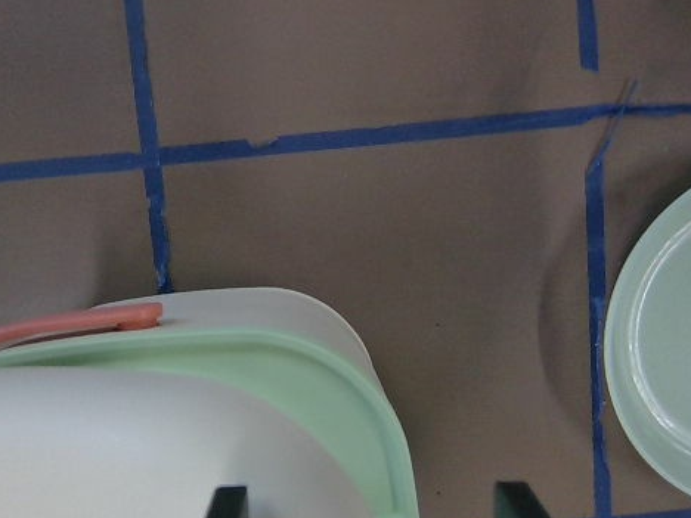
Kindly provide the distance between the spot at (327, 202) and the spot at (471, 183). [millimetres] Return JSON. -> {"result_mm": 81}
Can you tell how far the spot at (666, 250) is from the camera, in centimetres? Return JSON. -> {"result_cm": 37.4}
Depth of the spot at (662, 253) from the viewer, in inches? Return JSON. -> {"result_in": 14.7}
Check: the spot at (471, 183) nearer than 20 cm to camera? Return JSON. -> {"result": false}
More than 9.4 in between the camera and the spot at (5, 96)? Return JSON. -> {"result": true}
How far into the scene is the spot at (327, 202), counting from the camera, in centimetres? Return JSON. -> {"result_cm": 37.9}
